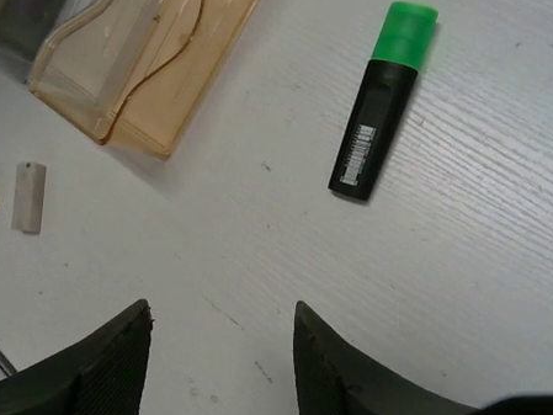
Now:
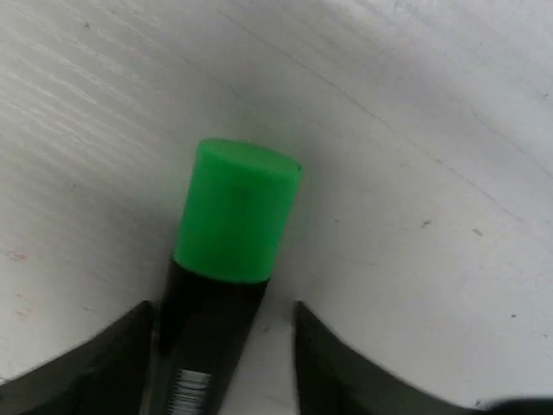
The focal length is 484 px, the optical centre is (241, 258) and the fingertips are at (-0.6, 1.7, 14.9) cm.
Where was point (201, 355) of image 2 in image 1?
[374, 113]
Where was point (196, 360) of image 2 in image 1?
[370, 117]
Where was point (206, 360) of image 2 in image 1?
[375, 117]
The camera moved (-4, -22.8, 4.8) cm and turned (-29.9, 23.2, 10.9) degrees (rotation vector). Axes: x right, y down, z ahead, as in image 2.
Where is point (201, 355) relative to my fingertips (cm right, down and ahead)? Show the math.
Match in image 1: (374, 113)
Lens distortion: small
Without the rotation = (374, 113) rotated by (29.9, -23.2, -10.9) degrees = (111, -260)
Parallax in y = -260 - 355 = -615 px
Pixels from centre = -260 - 258 = -518 px
Depth = (focal length · move down - pixels from centre · move ahead) / parallax = (484 · (-22.8) - (-518) · 4.8) / (-615) = (-11035.2 - (-2486.4)) / (-615) = -8548.8 / (-615) = 13.9 cm
Right of the camera = (x - centre x) · depth / focal length = (201 - 241) · 13.9 / 484 = -1.1 cm
Down from the camera = (y - centre y) · depth / focal length = (355 - 258) · 13.9 / 484 = 2.8 cm
Offset = (right, down, depth) - fingertips = (-1.1, 2.8, 13.9) - (-0.6, 1.7, 14.9) = (-0.5, 1.1, -1.0) cm
Would closing now pinch that exact spot? yes
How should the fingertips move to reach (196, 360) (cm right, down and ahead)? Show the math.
Match in image 1: (370, 117)
Lens distortion: small
Without the rotation = (370, 117) rotated by (29.9, -23.2, -10.9) degrees = (106, -253)
Parallax in y = -253 - 360 = -613 px
Pixels from centre = -253 - 258 = -511 px
Depth = (focal length · move down - pixels from centre · move ahead) / parallax = (484 · (-22.8) - (-511) · 4.8) / (-613) = (-11035.2 - (-2452.8)) / (-613) = -8582.4 / (-613) = 14.0 cm
Right of the camera = (x - centre x) · depth / focal length = (196 - 241) · 14.0 / 484 = -1.3 cm
Down from the camera = (y - centre y) · depth / focal length = (360 - 258) · 14.0 / 484 = 3.0 cm
Offset = (right, down, depth) - fingertips = (-1.3, 3.0, 14.0) - (-0.6, 1.7, 14.9) = (-0.7, 1.3, -0.9) cm
Would closing now pinch that exact spot? yes
